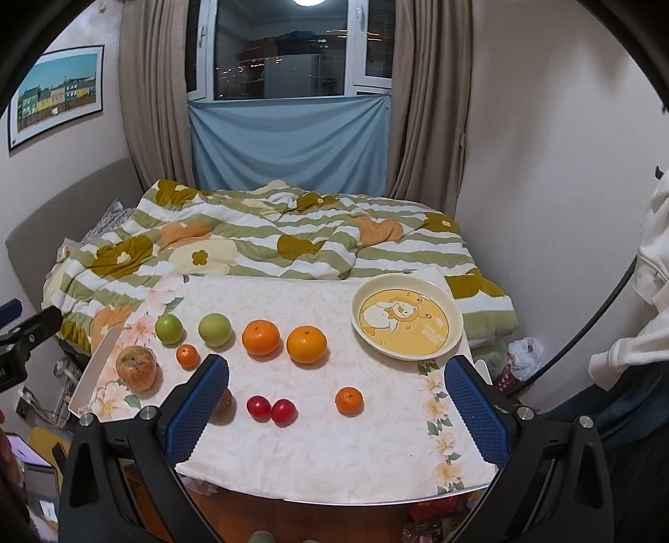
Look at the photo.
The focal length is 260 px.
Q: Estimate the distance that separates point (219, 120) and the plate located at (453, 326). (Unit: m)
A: 1.711 metres.
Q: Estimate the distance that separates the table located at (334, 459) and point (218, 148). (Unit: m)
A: 1.773 metres.
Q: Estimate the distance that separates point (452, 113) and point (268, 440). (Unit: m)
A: 1.617 metres.
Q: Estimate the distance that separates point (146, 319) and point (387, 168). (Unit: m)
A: 1.472 metres.
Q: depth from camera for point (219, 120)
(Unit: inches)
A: 50.4 inches.
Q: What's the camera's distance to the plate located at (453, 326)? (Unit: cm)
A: 41.1 centimetres.
